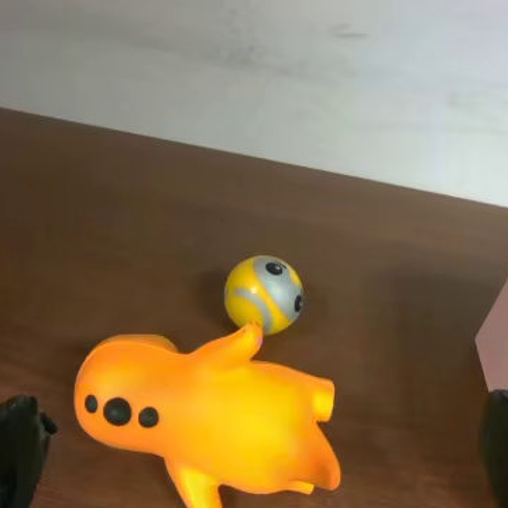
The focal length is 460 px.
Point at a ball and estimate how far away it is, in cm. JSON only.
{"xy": [263, 288], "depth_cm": 30.6}
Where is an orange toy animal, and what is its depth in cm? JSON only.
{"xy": [213, 409], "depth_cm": 21.4}
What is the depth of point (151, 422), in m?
0.215
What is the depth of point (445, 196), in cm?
59.0
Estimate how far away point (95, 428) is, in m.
0.223
